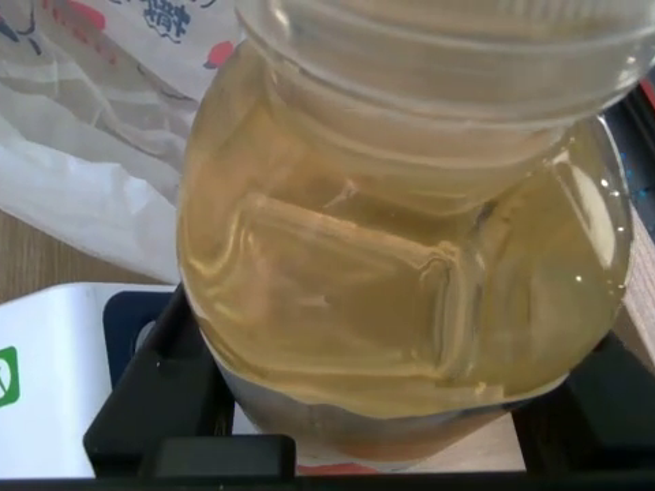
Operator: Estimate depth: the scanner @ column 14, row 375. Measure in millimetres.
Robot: Approximately 136 millimetres
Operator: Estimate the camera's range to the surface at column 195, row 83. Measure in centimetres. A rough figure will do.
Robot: Approximately 34 centimetres
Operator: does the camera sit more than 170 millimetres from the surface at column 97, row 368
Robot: No
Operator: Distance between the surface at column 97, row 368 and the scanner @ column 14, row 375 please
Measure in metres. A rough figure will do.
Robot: Approximately 0.03 metres
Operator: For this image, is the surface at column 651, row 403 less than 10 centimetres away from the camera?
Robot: Yes
